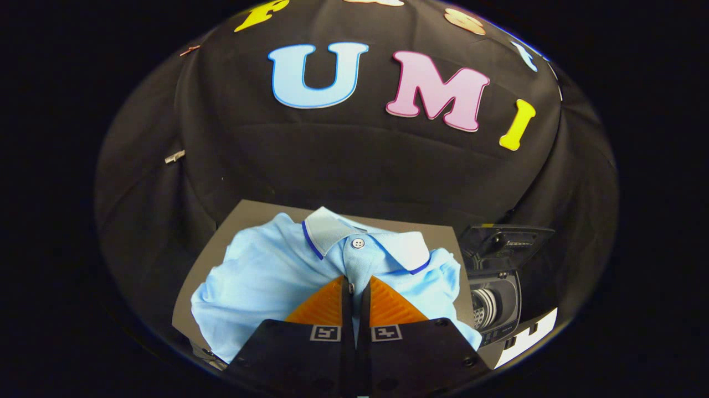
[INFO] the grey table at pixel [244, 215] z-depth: 26.8 centimeters
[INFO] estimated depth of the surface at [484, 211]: 79.0 centimeters
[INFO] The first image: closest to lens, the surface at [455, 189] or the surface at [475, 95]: The surface at [475, 95]
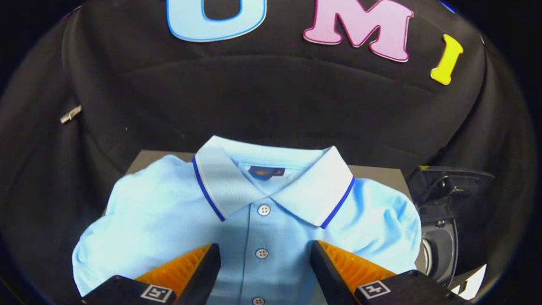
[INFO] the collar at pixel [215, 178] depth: 17.6 centimeters
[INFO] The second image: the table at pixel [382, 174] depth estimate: 20.8 centimeters
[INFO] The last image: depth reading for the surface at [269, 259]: 12.8 centimeters
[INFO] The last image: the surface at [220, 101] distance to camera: 58.6 centimeters
